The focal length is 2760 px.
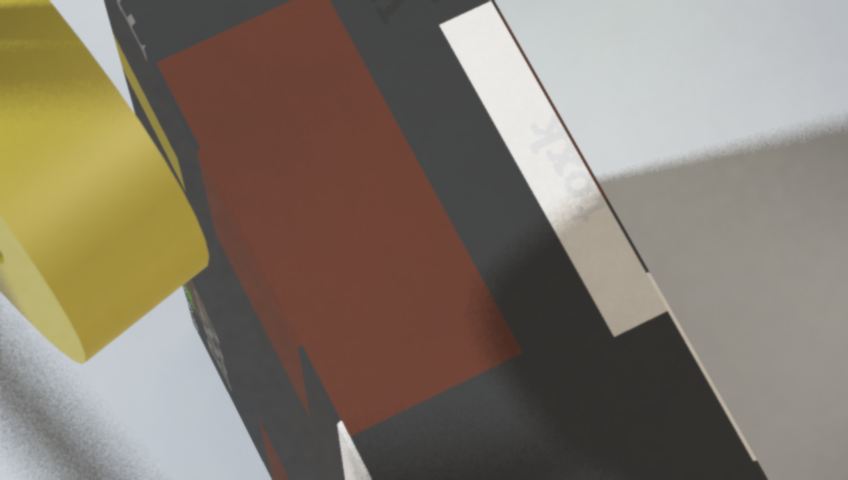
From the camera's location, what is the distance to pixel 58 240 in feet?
1.02

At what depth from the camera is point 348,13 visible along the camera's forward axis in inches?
19.12

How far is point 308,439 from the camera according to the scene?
0.53 meters

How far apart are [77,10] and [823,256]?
0.20 metres

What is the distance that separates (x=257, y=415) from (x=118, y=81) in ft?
0.42

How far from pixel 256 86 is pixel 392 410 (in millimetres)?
64

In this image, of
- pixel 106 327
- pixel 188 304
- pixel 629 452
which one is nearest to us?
pixel 106 327

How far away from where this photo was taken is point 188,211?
0.32 metres

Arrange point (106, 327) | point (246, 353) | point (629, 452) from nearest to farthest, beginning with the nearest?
point (106, 327) < point (629, 452) < point (246, 353)

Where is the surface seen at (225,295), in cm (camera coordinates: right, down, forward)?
(-4.0, 1.1, 55.7)

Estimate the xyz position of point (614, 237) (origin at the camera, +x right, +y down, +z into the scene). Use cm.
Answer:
(3.2, 0.0, 47.0)

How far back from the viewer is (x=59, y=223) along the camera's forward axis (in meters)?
0.31

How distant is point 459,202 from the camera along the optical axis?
1.551ft

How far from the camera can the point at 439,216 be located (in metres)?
0.47

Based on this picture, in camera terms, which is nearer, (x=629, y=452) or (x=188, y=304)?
(x=629, y=452)

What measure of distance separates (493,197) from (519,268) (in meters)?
0.01

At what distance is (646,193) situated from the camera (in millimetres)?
700

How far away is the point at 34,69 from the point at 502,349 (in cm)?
17.1

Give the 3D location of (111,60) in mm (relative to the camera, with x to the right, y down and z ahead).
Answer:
(-81, -47, 716)

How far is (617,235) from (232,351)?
158 millimetres

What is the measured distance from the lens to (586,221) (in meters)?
0.47

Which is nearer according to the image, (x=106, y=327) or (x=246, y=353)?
(x=106, y=327)
